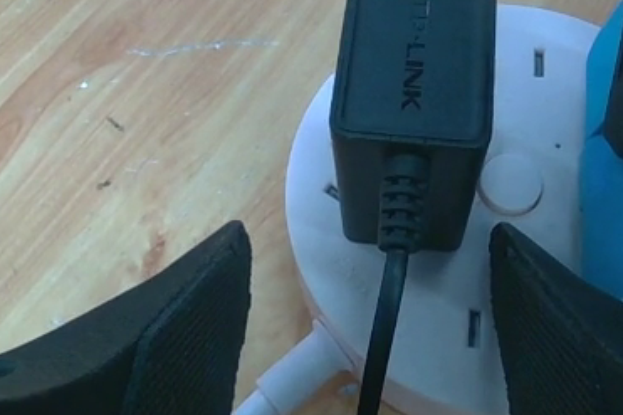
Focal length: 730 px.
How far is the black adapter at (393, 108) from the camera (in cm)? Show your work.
Physical size ≈ 2.5 cm
Endpoints: (330, 104), (491, 116)
Size in pixels = √((491 - 330)² + (116 - 104)²) = 161 px
Distance = focal length · physical size / size in pixels = 730 · 2.5 / 161 = 11.3 cm
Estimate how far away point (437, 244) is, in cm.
14.9
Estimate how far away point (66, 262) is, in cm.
18.4
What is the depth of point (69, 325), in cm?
9.4
